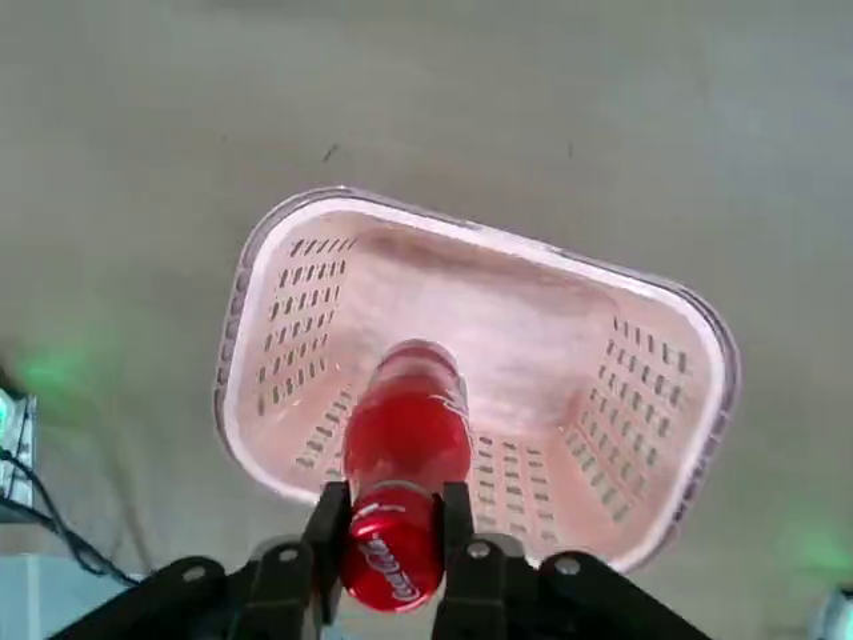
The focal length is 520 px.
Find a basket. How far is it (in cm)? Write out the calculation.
Location: (255, 300)
Opposite edges: (226, 317), (711, 452)
Size in pixels = sqrt((711 - 226)^2 + (452 - 317)^2) = 503 px
True size ≈ 30.4 cm
Distance from the camera = focal length * true size / size in pixels = 520 * 30.4 / 503 = 31.4 cm
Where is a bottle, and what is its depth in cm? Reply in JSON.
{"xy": [404, 455], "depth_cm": 16.6}
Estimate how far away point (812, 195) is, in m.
0.421
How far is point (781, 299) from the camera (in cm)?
44.4
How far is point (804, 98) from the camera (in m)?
0.403
